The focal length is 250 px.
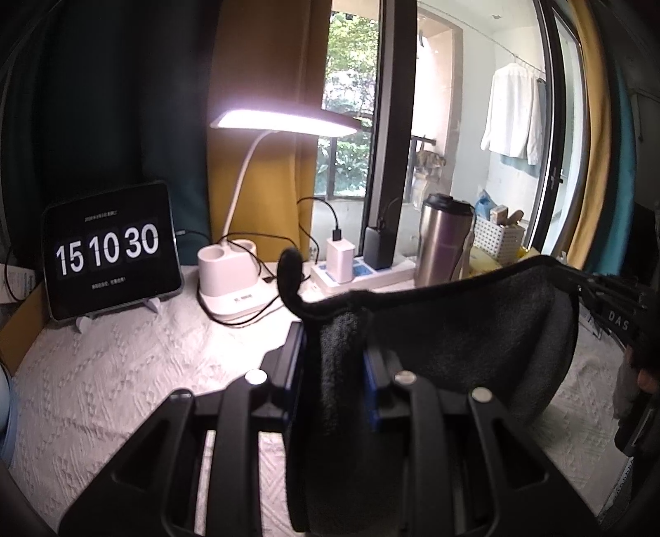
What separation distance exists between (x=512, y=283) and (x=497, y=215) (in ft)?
1.226

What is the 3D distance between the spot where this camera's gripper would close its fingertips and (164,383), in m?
0.209

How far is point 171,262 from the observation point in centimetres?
32.9

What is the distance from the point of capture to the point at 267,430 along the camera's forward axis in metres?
0.066

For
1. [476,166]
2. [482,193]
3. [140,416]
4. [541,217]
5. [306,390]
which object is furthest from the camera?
[476,166]

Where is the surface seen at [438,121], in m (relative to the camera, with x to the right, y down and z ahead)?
(1.016, -1.337, 1.885)

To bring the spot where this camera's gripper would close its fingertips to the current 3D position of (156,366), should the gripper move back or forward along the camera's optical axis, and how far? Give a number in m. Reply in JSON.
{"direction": "forward", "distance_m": 0.091}

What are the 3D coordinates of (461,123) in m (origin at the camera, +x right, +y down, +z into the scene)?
(1.216, -1.298, 1.790)

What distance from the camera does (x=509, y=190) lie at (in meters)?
1.636

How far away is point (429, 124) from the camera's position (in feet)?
6.565

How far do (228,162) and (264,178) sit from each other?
5.9 cm

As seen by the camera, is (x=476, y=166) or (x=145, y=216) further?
(x=476, y=166)

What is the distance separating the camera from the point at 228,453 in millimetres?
47

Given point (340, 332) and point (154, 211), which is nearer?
point (340, 332)

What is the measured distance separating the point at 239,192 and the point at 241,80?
0.163 m

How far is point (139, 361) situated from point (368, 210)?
21.65 inches

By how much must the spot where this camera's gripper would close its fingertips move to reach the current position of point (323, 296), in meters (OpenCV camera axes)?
(-0.006, 0.011, 0.260)

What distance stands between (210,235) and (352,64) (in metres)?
1.607

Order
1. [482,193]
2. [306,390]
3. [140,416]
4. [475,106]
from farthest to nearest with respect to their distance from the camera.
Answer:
[475,106]
[482,193]
[140,416]
[306,390]

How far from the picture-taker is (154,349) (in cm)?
24.4

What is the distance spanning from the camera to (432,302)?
13.3 cm

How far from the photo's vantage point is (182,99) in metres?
0.261

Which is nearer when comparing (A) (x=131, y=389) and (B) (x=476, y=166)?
(A) (x=131, y=389)

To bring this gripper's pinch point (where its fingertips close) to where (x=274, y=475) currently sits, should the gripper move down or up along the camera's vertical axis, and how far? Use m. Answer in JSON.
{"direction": "down", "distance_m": 0.133}

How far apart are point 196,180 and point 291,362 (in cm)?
36.2

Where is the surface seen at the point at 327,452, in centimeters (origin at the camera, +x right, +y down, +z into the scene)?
(0.0, 7.6, 8.3)

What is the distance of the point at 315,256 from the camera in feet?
1.482
